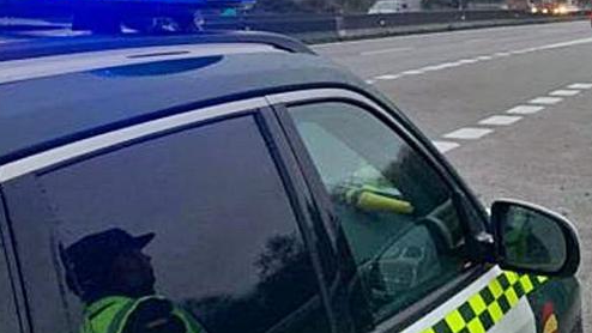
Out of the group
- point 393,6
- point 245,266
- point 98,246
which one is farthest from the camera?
point 393,6

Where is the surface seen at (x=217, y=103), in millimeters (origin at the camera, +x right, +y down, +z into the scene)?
(-128, -102, 2203)

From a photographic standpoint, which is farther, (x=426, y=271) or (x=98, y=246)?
(x=426, y=271)

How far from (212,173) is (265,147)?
19 cm

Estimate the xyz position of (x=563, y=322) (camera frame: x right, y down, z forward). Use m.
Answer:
(0.73, 0.42, 3.63)

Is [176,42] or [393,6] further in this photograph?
[393,6]

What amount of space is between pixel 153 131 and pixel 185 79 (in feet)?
0.67

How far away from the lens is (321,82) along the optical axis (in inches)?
104

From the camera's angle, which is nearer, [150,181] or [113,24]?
[150,181]

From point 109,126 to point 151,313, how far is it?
0.89 feet

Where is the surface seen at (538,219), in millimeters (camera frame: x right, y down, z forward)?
(564, 124, 3109)

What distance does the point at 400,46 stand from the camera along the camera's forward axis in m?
39.4

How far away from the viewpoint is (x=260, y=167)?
227 cm

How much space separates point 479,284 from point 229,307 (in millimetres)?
1117

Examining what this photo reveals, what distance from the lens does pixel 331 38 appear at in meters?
41.4

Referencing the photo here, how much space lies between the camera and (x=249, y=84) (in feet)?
7.70

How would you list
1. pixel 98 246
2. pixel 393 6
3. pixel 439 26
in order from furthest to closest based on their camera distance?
1. pixel 393 6
2. pixel 439 26
3. pixel 98 246

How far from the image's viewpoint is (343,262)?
95.6 inches

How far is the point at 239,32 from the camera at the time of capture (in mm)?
2718

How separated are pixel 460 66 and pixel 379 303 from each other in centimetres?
2676

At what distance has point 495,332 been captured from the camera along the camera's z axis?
3.00 m

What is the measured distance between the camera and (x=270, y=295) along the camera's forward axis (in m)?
2.18

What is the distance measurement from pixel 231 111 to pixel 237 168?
0.32ft
